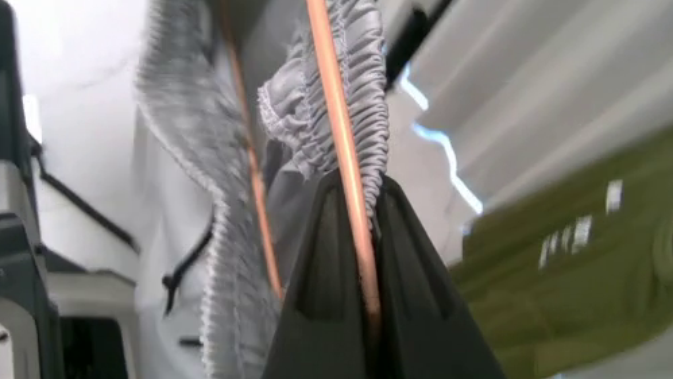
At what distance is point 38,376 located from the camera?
326 mm

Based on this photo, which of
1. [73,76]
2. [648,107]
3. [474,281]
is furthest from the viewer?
[73,76]

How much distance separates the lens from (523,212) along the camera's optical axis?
570mm

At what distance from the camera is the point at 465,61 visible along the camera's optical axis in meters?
1.389

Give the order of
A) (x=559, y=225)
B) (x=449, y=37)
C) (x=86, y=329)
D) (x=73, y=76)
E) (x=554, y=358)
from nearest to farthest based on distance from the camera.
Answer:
(x=554, y=358) → (x=559, y=225) → (x=86, y=329) → (x=73, y=76) → (x=449, y=37)

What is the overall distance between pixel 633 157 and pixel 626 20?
0.743 meters

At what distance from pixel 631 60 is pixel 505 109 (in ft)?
1.220

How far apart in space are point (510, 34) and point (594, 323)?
107.7 cm

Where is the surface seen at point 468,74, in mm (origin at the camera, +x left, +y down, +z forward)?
(-420, -364, 1400)

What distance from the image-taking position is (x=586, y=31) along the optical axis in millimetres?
1077

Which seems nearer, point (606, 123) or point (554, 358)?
point (554, 358)

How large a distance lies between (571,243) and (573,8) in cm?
88.5

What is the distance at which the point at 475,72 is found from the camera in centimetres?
138.1

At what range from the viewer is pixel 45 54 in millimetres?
1192

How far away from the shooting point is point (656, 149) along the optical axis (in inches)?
16.46

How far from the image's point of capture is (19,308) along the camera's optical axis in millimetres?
342

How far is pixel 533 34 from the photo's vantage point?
3.936 feet

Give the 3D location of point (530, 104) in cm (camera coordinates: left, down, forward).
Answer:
(-54.4, -23.8, 123.7)

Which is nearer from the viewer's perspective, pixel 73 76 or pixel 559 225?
pixel 559 225

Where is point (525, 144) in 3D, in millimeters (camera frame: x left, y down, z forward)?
(-546, -128, 1277)

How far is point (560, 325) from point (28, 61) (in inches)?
54.65

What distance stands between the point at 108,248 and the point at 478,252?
2.829ft

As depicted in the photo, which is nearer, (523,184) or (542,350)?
(542,350)
